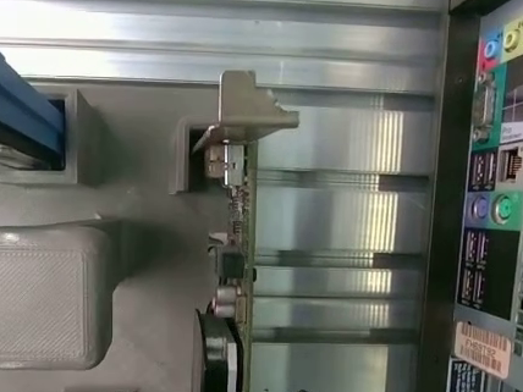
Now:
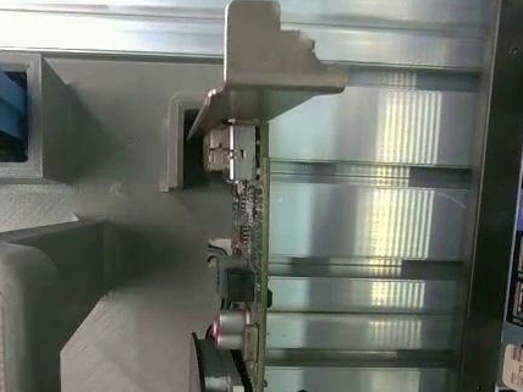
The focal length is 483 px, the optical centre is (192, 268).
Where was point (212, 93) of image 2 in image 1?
[211, 127]
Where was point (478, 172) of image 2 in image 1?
[432, 179]
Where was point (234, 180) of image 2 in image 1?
[228, 185]
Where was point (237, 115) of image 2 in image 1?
[230, 138]
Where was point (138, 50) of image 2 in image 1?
[151, 78]
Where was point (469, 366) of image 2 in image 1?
[428, 341]
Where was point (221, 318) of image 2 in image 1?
[219, 292]
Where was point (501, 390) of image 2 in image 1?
[454, 361]
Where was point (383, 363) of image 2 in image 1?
[357, 340]
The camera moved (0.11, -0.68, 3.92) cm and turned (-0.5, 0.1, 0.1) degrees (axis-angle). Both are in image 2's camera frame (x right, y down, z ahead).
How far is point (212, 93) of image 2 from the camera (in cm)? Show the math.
Same point in image 1: (211, 127)
Lens distortion: small
Without the rotation = (211, 127) rotated by (0.5, -0.1, -0.1) degrees = (210, 122)
Parallax in y = 122 − 93 = 29 px
Pixels from centre = 122 − 268 = -146 px
Depth = (focal length × move down − pixels from centre × move ahead) / parallax = (483 × (-0.68) − (-146) × 3.92) / 29 = (-328.44 − (-572.32)) / 29 = 243.88 / 29 = 8.4 cm
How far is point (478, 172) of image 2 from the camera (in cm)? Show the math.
Same point in image 1: (432, 179)
Lens distortion: small
Without the rotation = (432, 179) rotated by (0.5, -0.1, -0.1) degrees = (431, 174)
Parallax in x = 431 − 478 = -47 px
Pixels from centre = 431 − 192 = 239 px
Depth = (focal length × move right − pixels from centre × move ahead) / parallax = (483 × 0.11 − 239 × 3.92) / (-47) = (53.13 − 936.88) / (-47) = -883.75 / (-47) = 18.8 cm
